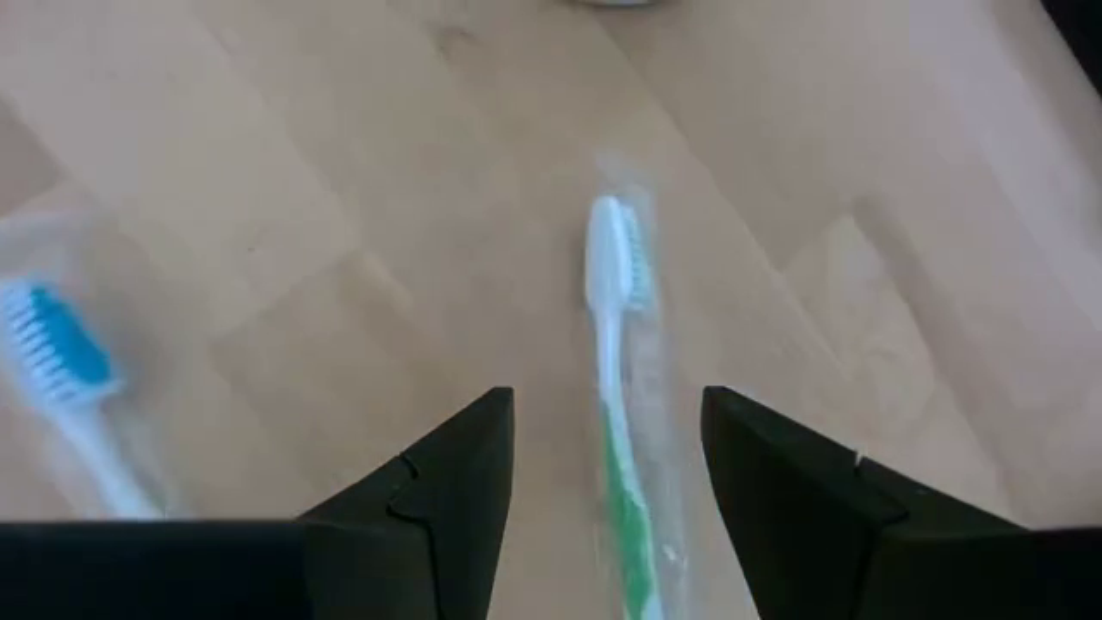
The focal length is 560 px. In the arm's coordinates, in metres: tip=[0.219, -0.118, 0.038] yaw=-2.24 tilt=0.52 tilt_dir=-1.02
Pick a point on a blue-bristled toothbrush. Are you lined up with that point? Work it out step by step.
Blue-bristled toothbrush: pixel (62, 372)
Spot straight below the gripper: (559, 399)
Gap right in the picture ≈ -0.115 m
Gap up in the picture ≈ 0.006 m
Picture right, in the arm's axes = (cos(yaw), sin(yaw)) = (cos(-2.24), sin(-2.24)) = (-0.620, -0.784)
Picture up, in the arm's axes = (-sin(yaw), cos(yaw)) = (0.784, -0.620)
Move = gap right × picture right + gap up × picture up = -0.115 × (-0.620, -0.784) + 0.006 × (0.784, -0.620) = (0.076, 0.086) m
New position = tip + move = (0.219, -0.118) + (0.076, 0.086) = (0.295, -0.032) m
Distance to move = √(0.076² + 0.086²) = 0.115 m
Lined up (within 0.02 m)? 0.115 ≥ 0.02, so no
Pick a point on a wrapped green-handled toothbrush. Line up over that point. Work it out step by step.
Wrapped green-handled toothbrush: pixel (615, 372)
Spot straight below the gripper: (559, 399)
Gap right in the picture ≈ 0.017 m
Gap up in the picture ≈ 0.008 m
Picture right, in the arm's axes = (cos(yaw), sin(yaw)) = (cos(-2.24), sin(-2.24)) = (-0.620, -0.784)
Picture up, in the arm's axes = (-sin(yaw), cos(yaw)) = (0.784, -0.620)
Move = gap right × picture right + gap up × picture up = 0.017 × (-0.620, -0.784) + 0.008 × (0.784, -0.620) = (-0.004, -0.018) m
New position = tip + move = (0.219, -0.118) + (-0.004, -0.018) = (0.215, -0.136) m
Distance to move = √((-0.004)² + (-0.018)²) = 0.018 m
Lined up to begin with (within 0.02 m)? 0.018 < 0.02, so yes
